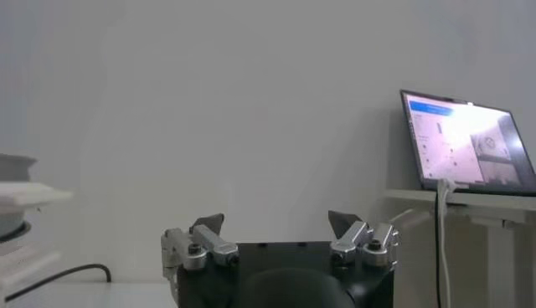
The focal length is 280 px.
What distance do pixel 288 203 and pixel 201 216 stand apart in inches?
7.61

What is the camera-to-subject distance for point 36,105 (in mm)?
530

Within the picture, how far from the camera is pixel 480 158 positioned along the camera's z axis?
67.0cm

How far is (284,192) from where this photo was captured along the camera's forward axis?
0.622 m

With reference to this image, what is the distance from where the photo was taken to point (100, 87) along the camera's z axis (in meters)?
0.557

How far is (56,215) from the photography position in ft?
1.712

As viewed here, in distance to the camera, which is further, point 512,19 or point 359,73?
point 512,19

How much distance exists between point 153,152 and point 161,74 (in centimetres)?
16.7

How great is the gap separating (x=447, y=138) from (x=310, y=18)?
441 mm

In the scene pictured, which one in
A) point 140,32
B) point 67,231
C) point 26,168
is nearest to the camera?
point 26,168

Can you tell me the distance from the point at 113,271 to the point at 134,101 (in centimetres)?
34.1

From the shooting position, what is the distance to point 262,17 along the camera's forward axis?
2.112 ft

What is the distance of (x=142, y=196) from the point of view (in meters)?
0.557

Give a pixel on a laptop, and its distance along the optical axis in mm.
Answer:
(465, 142), 675 mm

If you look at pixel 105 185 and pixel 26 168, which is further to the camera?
pixel 105 185

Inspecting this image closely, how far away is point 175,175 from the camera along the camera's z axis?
57.5 cm

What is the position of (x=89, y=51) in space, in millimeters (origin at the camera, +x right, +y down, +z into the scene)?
(-367, -220, 558)

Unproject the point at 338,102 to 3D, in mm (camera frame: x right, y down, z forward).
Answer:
(165, -137, 669)
